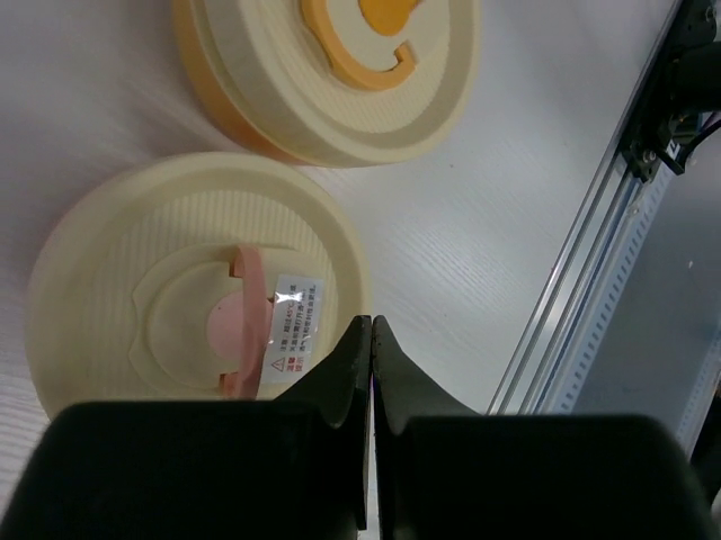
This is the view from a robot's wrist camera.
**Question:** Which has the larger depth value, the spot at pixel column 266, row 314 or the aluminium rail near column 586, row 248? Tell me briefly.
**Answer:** the aluminium rail near column 586, row 248

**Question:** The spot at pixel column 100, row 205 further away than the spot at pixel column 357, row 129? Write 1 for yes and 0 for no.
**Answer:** 0

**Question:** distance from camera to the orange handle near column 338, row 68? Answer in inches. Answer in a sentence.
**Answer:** The depth is 5.8 in.

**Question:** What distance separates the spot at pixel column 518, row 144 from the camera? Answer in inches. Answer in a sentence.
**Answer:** I'd estimate 12.6 in.

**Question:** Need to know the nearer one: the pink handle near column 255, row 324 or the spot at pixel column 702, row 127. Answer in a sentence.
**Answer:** That's the pink handle near column 255, row 324.

